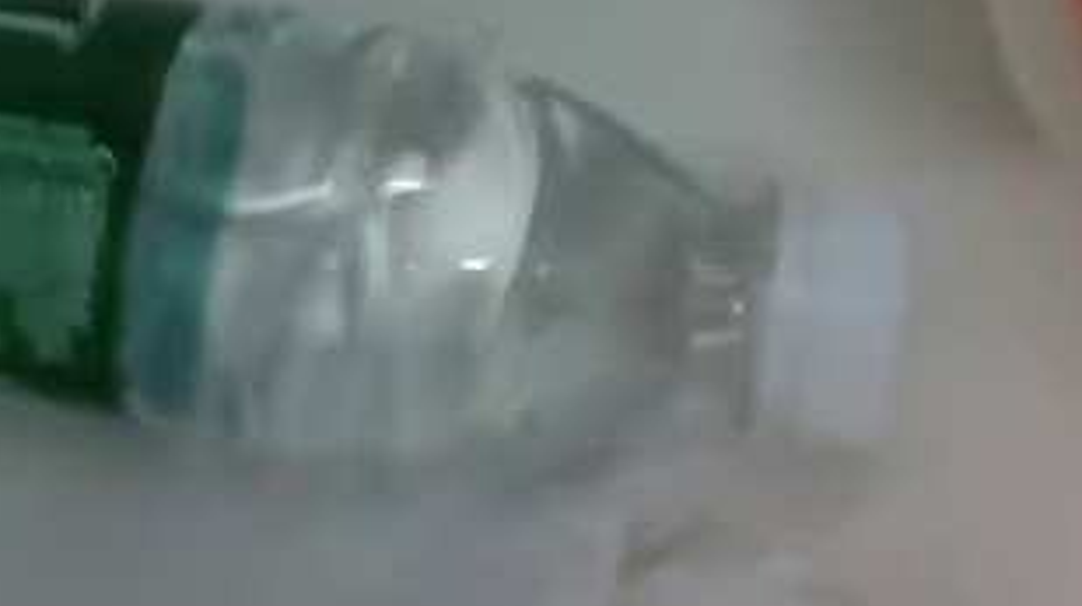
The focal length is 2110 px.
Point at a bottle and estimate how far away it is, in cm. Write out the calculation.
Location: (278, 232)
Endpoints: (210, 434), (288, 10)
Apparent span = sqrt((288 - 210)**2 + (434 - 10)**2) = 431 px
Physical span ~ 5.7 cm
Depth = focal length * physical span / apparent span = 2110 * 5.7 / 431 = 27.9 cm
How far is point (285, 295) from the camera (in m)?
0.271
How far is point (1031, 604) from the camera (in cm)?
27.8
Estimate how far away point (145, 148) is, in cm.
27.1
